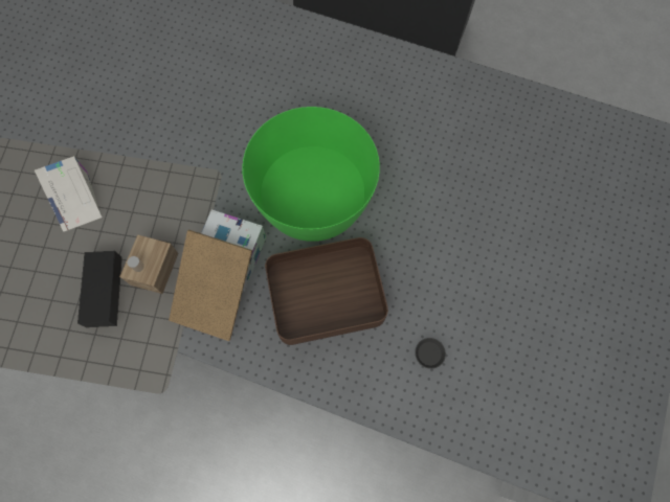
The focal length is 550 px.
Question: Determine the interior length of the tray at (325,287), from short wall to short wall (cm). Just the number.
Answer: 18.9

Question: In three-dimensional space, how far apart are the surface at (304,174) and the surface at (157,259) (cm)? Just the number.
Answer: 31.9

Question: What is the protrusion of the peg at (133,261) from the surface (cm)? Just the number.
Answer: 2.7

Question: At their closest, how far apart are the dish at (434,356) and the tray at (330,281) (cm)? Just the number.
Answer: 6.9

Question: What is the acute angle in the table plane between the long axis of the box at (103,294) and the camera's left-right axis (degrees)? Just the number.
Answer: 87

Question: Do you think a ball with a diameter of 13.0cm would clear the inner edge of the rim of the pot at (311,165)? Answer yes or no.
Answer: yes

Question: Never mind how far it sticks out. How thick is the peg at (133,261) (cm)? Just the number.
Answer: 2.0

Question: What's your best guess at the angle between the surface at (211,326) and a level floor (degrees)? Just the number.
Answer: 34

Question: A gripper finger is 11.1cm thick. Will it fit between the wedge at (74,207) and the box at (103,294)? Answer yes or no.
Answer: no

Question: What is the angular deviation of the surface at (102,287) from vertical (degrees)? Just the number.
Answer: 90

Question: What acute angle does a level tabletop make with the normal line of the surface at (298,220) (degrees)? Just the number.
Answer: 90

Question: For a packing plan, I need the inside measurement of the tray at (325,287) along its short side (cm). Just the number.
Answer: 15.2

